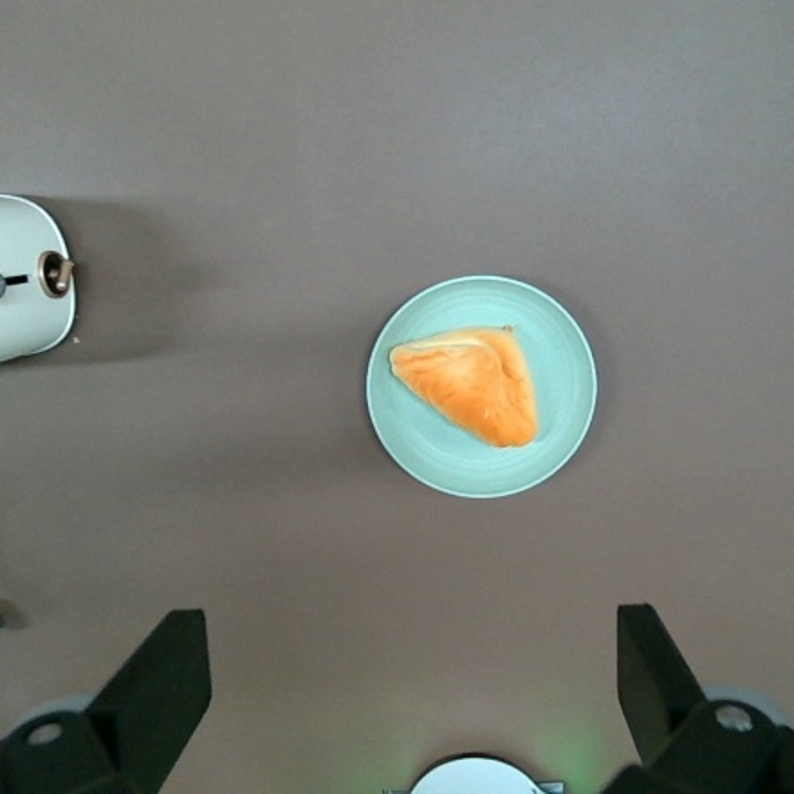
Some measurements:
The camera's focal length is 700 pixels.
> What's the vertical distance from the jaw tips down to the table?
About 471 mm
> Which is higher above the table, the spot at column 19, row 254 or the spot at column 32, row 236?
The spot at column 19, row 254
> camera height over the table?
About 612 mm
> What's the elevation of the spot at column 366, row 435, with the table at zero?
About 0 mm
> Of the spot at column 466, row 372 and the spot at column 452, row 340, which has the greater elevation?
The spot at column 466, row 372
